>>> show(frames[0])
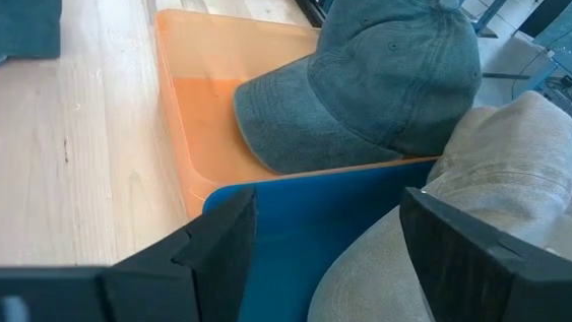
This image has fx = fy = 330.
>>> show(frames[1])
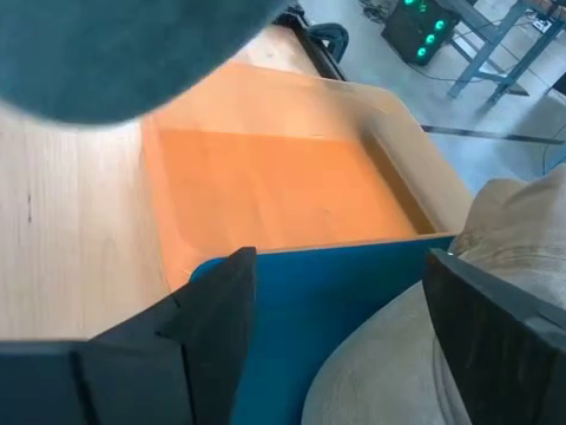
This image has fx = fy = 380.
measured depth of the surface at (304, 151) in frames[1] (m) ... 0.391
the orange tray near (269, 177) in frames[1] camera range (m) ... 0.348
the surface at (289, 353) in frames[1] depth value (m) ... 0.247
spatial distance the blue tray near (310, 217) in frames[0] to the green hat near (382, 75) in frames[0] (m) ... 0.124
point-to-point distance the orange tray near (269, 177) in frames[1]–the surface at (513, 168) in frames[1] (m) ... 2.702
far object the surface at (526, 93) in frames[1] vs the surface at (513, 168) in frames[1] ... surface at (526, 93) in frames[1]
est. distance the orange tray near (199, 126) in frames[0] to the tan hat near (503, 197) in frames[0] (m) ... 0.242
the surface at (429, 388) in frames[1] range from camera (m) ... 0.175
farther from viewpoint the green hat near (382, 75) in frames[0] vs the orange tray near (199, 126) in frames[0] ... orange tray
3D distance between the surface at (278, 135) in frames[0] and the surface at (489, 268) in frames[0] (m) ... 0.233
